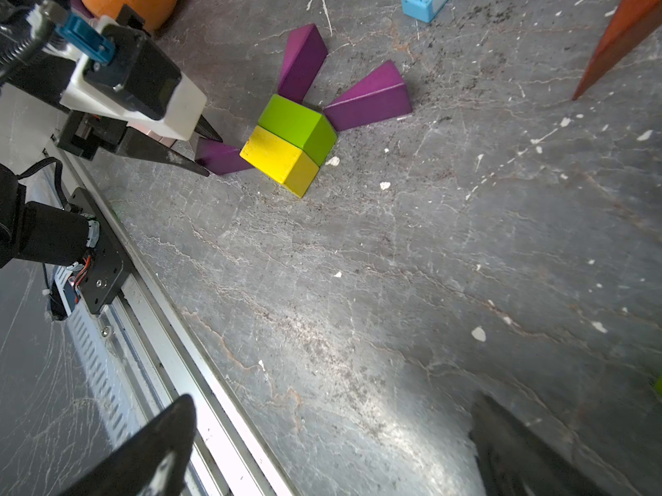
Point (557, 114) is at a depth of 6.6 inches.
Point (59, 80) lies at a distance from point (557, 114) of about 12.4 inches.
The depth offset of point (523, 59) relative to point (553, 475) is 4.9 inches.
